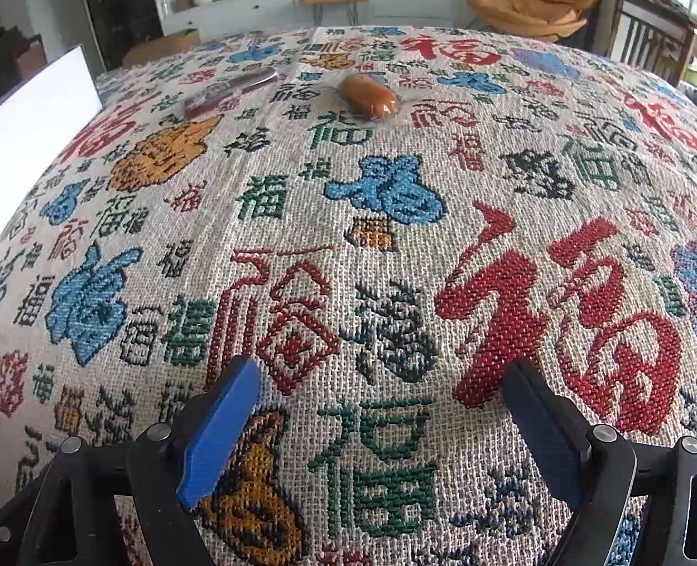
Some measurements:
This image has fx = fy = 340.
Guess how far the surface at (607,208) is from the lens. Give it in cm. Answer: 15.5 centimetres.
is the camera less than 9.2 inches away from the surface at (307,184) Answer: Yes.
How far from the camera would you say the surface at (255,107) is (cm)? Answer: 24.5 centimetres.
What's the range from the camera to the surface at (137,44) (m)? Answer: 2.112 metres.
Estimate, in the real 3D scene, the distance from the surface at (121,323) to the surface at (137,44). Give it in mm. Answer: 3447 millimetres.
